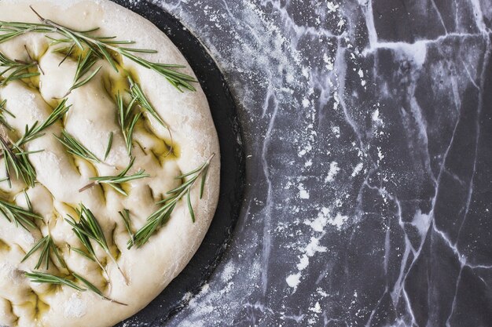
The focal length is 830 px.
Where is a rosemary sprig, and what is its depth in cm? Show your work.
Location: (67, 282)
Opposite edges: (24, 272), (126, 304)
Size in the image = sqrt((126 - 24)**2 + (304 - 272)**2) = 107 px
Physical size ~ 7.3 cm
Distance from the camera = focal length * physical size / size in the image = 830 * 7.3 / 107 = 56.6 cm
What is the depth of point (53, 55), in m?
0.564
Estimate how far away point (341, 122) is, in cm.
62.4
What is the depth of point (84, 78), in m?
0.563
